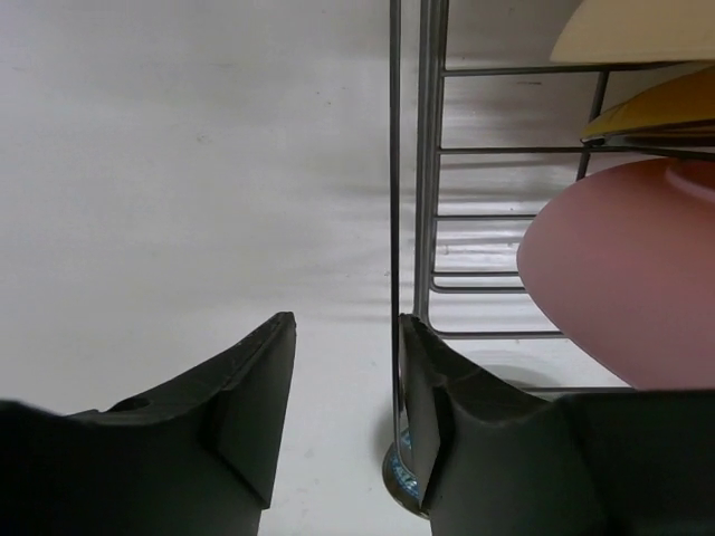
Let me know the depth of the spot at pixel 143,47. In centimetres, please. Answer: 19 centimetres.
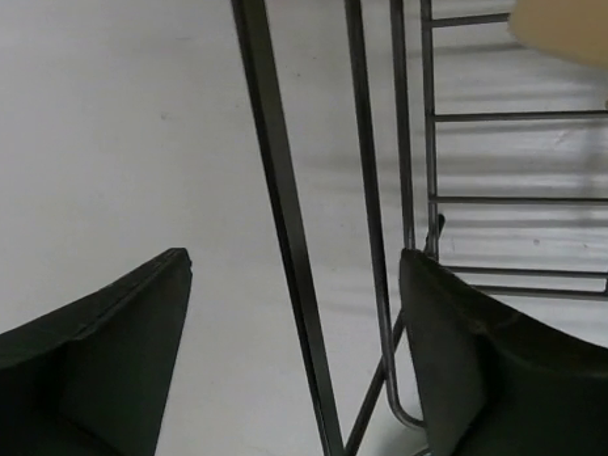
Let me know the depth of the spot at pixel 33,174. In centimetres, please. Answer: 26 centimetres.
